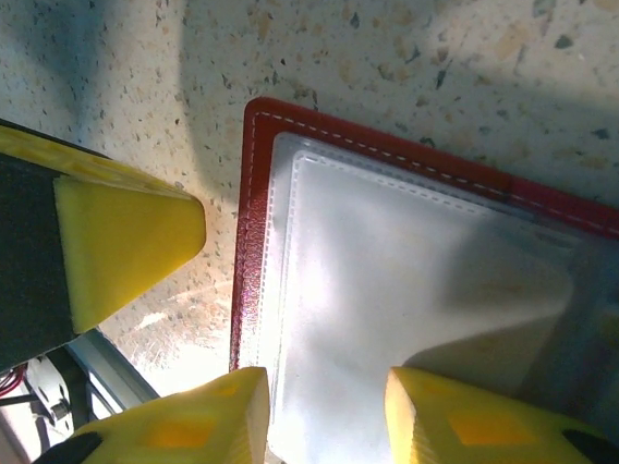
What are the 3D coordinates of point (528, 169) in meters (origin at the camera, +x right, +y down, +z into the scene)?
(0.036, -0.010, 0.068)

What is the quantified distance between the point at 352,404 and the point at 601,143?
0.269ft

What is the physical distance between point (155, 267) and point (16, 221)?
1.23 inches

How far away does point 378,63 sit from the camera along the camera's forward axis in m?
0.08

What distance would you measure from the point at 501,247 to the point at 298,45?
0.192 ft

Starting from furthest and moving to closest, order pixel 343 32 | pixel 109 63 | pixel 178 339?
pixel 178 339 → pixel 109 63 → pixel 343 32

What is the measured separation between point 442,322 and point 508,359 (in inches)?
0.53

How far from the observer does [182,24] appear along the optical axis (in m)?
0.11

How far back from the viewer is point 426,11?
7.1 cm

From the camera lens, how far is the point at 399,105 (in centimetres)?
8.0

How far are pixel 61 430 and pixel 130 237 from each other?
276mm

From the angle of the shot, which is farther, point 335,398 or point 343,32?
point 335,398

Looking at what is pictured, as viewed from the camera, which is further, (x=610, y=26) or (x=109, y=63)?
(x=109, y=63)

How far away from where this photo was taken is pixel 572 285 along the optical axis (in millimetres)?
67

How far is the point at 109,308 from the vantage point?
0.10 m

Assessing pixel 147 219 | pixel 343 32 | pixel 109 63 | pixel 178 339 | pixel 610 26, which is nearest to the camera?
pixel 610 26

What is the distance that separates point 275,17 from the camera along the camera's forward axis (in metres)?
0.09

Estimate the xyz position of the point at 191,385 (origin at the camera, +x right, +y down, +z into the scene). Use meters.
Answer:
(-0.047, 0.061, 0.171)

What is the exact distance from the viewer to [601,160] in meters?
0.06

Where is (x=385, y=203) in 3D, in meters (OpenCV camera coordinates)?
(0.015, -0.006, 0.086)

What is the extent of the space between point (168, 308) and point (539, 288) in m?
0.13

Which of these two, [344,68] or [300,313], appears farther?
[300,313]

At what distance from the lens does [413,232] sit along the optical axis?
0.08 m
